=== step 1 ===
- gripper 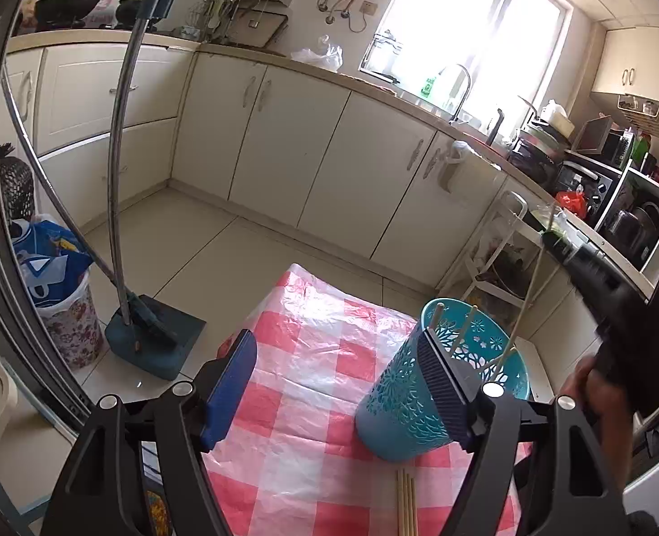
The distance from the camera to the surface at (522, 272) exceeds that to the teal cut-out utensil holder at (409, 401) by thirty-four inches.
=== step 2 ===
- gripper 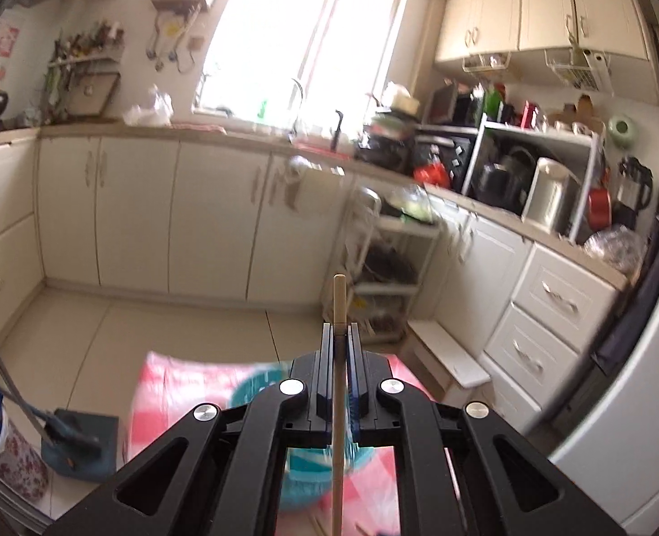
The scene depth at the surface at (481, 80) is forty-nine inches.
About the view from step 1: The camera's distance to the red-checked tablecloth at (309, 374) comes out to twelve inches.
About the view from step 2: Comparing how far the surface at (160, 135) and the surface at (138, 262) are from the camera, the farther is the surface at (138, 262).
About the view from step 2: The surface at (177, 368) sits fifteen inches from the camera.
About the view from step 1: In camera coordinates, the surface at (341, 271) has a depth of fifty-one inches.
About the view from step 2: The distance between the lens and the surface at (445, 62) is fifty-two inches.
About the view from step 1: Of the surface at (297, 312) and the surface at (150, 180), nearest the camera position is the surface at (297, 312).
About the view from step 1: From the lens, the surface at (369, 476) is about nine inches away.
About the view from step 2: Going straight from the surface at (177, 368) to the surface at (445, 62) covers eighty inches.
